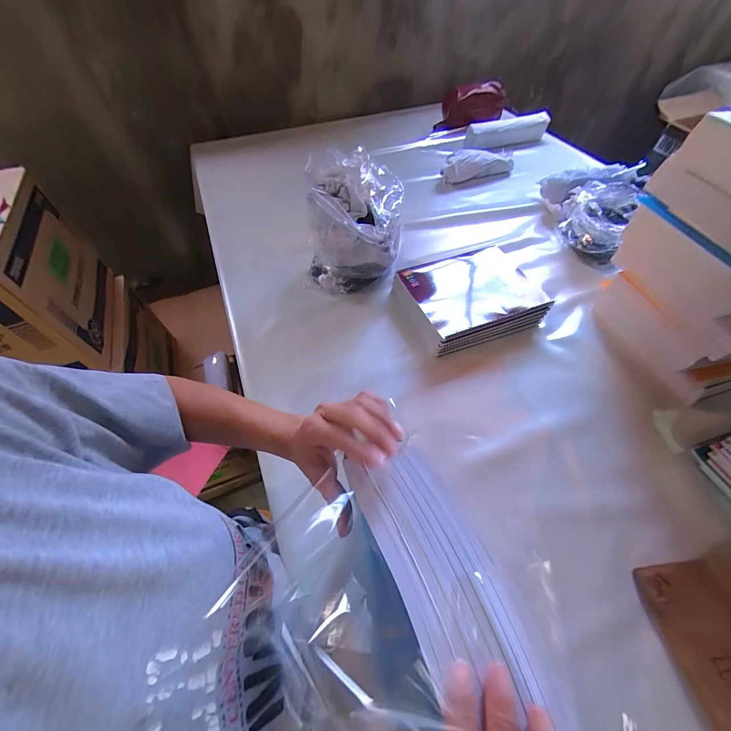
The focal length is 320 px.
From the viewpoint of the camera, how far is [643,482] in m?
0.474

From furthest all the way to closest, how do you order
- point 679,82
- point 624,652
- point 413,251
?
1. point 679,82
2. point 413,251
3. point 624,652

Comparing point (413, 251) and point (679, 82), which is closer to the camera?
point (413, 251)

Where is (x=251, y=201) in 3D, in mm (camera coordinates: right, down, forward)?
(-389, -557, 1093)

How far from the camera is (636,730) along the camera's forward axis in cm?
33.1

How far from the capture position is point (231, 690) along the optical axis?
19.9 centimetres

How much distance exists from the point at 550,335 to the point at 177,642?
2.295 feet

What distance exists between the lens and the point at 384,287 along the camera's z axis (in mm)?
701

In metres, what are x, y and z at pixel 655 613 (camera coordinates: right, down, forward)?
(0.348, 0.297, 0.385)

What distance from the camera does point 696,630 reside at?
1.212ft

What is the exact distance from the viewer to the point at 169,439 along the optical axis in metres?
0.319

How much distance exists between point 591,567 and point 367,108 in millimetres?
1600

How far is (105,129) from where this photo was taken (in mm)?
1012

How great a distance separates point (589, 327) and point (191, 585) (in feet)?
2.464

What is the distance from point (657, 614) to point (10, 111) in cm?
188.6

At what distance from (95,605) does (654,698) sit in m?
0.537

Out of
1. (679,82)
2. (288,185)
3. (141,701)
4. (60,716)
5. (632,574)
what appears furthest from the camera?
(679,82)

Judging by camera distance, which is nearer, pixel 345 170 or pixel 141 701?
pixel 141 701

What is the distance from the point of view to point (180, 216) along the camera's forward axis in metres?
1.244

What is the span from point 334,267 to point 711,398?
2.304ft

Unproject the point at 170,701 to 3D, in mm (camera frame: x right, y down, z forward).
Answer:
(-103, 178, 170)

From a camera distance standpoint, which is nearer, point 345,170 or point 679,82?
point 345,170

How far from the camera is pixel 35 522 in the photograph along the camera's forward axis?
16.0 cm
